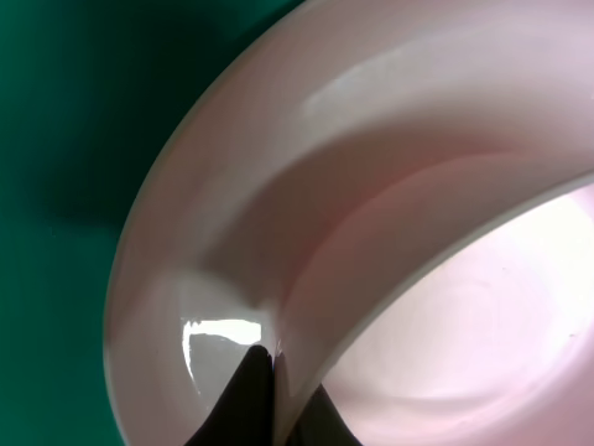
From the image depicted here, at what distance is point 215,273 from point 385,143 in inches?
2.01

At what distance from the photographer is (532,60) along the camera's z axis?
0.092 metres

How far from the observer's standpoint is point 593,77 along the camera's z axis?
3.78 inches

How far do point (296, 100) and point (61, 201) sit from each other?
0.060 meters

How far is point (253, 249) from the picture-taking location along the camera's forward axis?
0.098 metres

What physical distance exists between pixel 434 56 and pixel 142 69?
6.3 cm

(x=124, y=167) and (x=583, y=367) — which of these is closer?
(x=124, y=167)

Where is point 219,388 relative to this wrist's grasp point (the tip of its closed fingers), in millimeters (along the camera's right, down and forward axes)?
(-15, 11, 14)

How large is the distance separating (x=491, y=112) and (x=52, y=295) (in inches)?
4.65

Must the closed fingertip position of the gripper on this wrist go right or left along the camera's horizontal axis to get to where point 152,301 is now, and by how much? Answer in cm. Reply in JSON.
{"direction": "left", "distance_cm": 3.0}

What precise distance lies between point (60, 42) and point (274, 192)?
0.055 m

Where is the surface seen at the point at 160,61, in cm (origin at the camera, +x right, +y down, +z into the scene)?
(-3.0, -3.5, 8.6)

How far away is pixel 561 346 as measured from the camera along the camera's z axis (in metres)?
0.124

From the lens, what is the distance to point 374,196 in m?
0.100

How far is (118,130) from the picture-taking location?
8.9cm

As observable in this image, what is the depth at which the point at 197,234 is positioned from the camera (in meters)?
0.093

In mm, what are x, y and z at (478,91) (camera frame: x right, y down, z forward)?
(41, -30, 93)

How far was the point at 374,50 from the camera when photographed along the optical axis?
0.084 m

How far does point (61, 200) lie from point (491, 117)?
0.104 metres

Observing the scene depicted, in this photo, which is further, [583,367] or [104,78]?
[583,367]

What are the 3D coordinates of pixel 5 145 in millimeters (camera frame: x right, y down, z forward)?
(-66, -17, 86)

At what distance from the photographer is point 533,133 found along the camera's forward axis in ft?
0.329

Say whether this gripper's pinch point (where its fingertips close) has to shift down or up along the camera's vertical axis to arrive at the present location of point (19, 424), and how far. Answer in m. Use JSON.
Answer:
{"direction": "down", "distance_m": 0.026}

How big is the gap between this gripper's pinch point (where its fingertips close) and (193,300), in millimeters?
25
